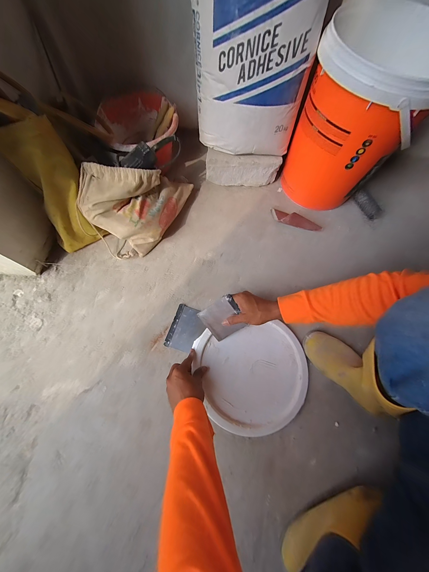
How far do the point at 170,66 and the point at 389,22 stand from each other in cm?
58.2

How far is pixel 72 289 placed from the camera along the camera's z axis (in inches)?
23.95

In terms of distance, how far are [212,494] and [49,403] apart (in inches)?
18.70

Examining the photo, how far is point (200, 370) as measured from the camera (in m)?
0.52

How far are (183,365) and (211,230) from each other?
43.8 centimetres

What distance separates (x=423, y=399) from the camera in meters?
0.21

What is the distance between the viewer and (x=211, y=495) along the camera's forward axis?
0.855 feet

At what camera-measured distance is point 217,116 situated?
1.793ft

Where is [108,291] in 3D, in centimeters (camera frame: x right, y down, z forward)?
(-31.1, 1.6, 61.1)

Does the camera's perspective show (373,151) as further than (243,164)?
No

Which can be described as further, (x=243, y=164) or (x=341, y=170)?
(x=243, y=164)

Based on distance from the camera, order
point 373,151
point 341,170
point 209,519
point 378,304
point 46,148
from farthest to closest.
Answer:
1. point 341,170
2. point 373,151
3. point 46,148
4. point 378,304
5. point 209,519

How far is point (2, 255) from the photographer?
49.4 cm

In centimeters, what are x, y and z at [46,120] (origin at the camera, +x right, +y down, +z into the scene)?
(-35.9, -35.6, 44.5)

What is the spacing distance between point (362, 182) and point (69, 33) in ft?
3.12

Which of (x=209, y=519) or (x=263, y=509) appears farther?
(x=263, y=509)

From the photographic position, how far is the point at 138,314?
59.2cm

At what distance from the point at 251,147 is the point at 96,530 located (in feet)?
3.30

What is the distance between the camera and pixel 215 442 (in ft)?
1.58

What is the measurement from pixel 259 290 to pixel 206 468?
1.472 feet

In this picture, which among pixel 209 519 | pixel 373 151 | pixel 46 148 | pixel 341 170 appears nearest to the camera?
pixel 209 519

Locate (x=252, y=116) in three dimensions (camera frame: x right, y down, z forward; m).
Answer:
(0.099, -0.439, 0.539)

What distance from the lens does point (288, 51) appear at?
0.44m
